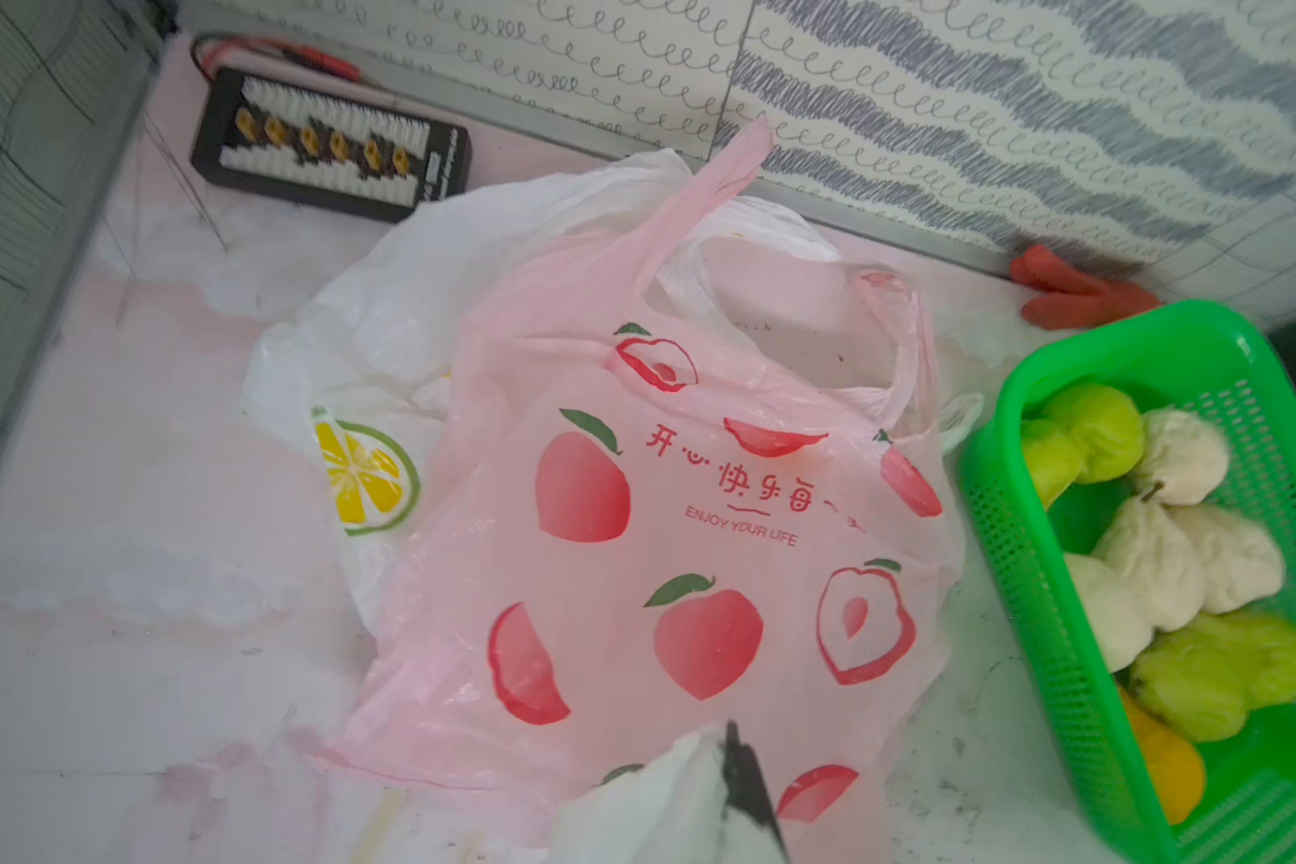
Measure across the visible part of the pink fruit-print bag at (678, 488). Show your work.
Real size ≈ 29.9 cm
Edges: (445, 429), (961, 561)
Size in the image = √((961 - 445)² + (561 - 429)²) = 533 px
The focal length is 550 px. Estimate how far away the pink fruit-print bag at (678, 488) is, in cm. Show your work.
Distance = focal length × real size / size in the image = 550 × 29.9 / 533 = 30.9 cm
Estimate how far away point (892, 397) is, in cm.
34.6
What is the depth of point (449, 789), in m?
0.25
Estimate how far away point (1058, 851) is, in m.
0.40
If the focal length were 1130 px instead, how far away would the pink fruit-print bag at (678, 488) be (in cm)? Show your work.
Distance = focal length × real size / size in the image = 1130 × 29.9 / 533 = 63.4 cm
